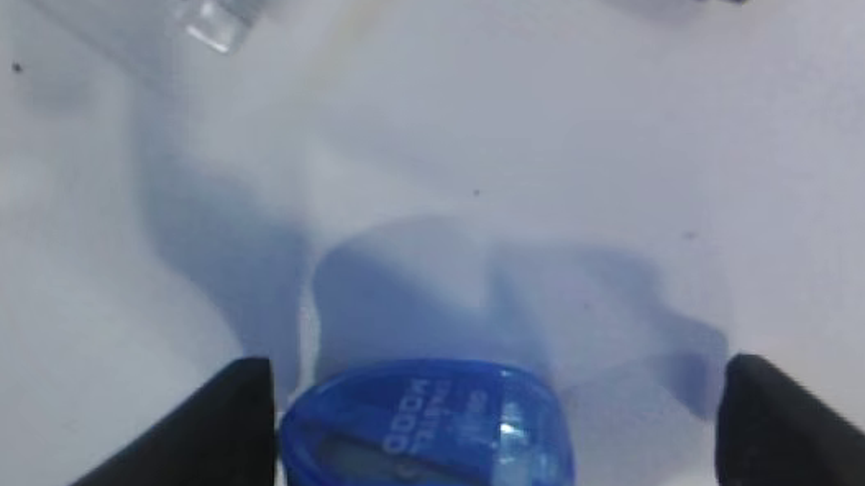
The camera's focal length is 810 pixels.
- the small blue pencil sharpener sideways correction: 0.8 centimetres left
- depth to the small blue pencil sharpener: 9.7 centimetres
